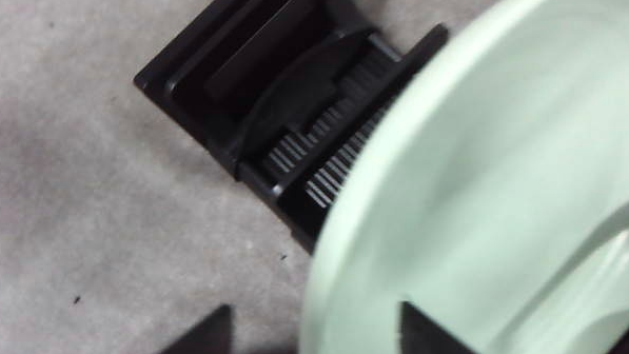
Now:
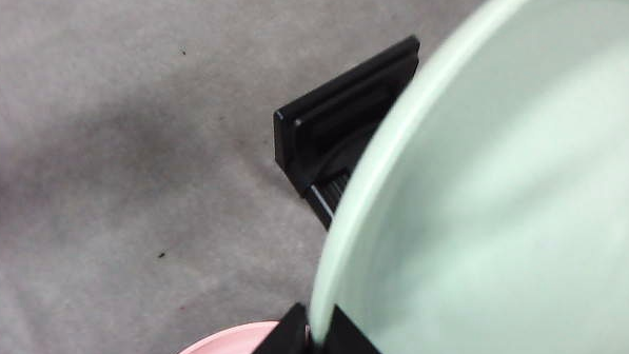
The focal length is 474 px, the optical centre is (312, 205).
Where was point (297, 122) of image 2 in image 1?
[170, 86]
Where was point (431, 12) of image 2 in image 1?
out of view
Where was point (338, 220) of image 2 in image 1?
moved
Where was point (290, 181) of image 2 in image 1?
[218, 163]
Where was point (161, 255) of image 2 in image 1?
[77, 300]
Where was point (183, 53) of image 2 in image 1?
[51, 25]
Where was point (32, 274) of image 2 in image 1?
out of view
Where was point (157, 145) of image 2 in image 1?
[43, 157]
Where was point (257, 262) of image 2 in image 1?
[197, 282]
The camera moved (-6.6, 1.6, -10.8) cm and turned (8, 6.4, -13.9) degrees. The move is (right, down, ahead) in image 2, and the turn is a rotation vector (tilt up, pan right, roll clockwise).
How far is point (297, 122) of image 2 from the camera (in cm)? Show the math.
Match in image 1: (170, 86)
Lens distortion: small
Corrected for the turn = (170, 86) rotated by (-8, -6.4, 13.9) degrees = (141, 114)
Parallax in x = 141 - 297 = -156 px
Pixels from centre = 141 - 312 = -171 px
Depth = (focal length × move right - pixels from centre × move ahead) / parallax = (474 × (-6.6) - (-171) × (-10.8)) / (-156) = (-3128.4 - 1846.8) / (-156) = -4975.2 / (-156) = 31.9 cm
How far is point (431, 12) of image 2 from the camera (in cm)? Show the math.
Match in image 1: out of view, so can't triangulate
Depth by eye ≈ 44.9 cm
